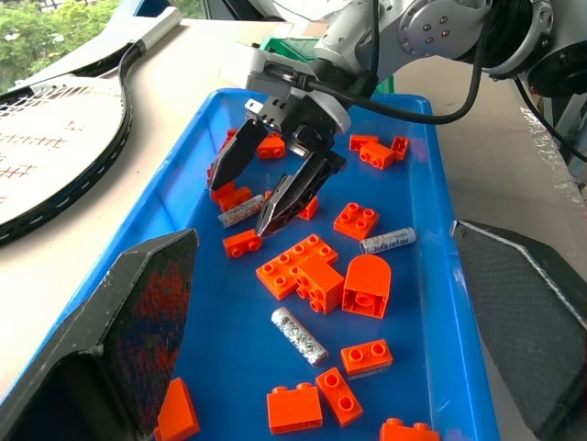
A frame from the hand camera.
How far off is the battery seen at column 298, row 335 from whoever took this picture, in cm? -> It's 23.7 centimeters away.
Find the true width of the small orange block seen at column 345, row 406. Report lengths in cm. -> The small orange block seen at column 345, row 406: about 1.4 centimeters.
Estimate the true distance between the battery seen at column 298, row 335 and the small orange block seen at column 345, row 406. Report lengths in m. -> roughly 0.051 meters
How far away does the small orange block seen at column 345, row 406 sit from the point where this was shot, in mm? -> Maybe 207 millimeters.
